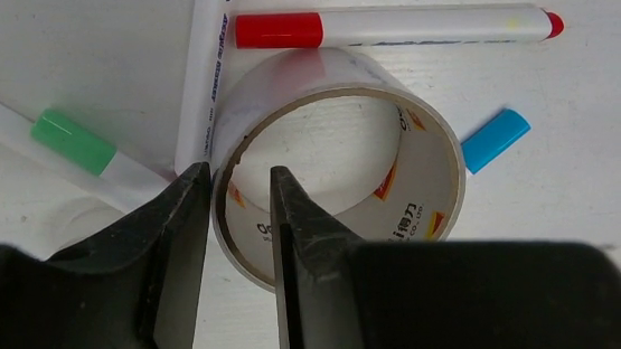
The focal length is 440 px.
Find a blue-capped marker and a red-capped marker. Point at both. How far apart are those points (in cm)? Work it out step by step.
Blue-capped marker: at (494, 140), depth ≈ 18.4 cm
Red-capped marker: at (387, 28), depth ≈ 16.4 cm
Offset in the image plane ≈ 6.7 cm
Depth offset = 18.4 - 16.4 = 2.0 cm
Straight-line distance = √(offset in the image plane² + depth offset²) = √(6.7² + 2.0²) = 7.0 cm
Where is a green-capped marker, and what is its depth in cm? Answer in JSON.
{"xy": [74, 143], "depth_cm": 16.4}
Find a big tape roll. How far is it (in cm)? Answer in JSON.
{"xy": [415, 205], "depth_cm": 16.9}
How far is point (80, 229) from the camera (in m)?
0.191
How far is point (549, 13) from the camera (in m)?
0.167
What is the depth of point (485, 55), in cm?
17.5
